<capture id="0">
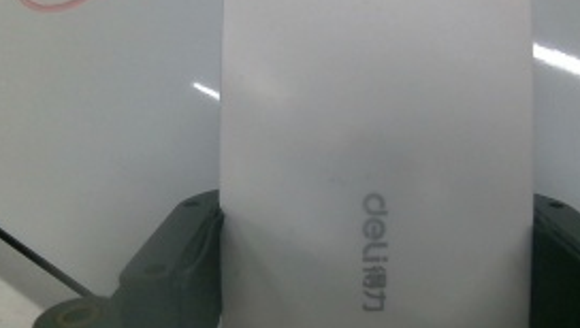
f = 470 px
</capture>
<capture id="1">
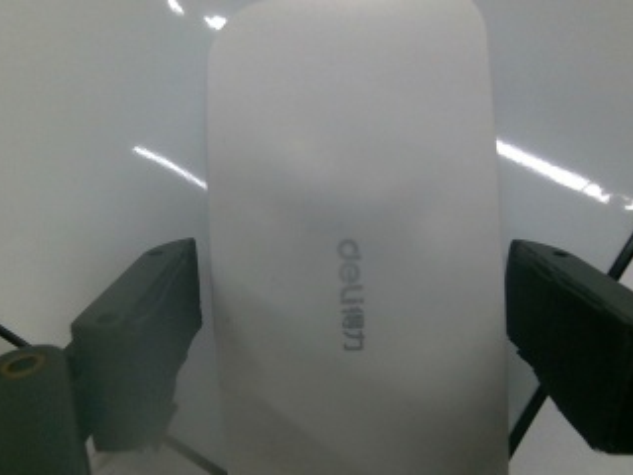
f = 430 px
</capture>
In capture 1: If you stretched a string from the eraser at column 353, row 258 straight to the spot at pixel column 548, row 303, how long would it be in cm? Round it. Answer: 4 centimeters
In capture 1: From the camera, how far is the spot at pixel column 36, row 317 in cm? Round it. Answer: 13 centimeters
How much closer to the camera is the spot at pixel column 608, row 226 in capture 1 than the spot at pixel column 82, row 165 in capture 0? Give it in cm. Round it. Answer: 4 centimeters
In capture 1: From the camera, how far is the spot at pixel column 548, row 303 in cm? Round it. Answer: 8 centimeters
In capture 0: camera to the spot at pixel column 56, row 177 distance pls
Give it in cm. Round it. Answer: 15 centimeters
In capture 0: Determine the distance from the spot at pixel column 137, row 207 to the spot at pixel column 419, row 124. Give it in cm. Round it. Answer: 9 centimeters
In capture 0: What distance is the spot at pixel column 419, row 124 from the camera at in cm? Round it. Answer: 8 centimeters
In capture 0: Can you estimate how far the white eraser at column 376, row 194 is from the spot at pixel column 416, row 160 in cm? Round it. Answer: 1 centimeter
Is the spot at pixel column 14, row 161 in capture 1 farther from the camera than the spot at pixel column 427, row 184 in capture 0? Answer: yes
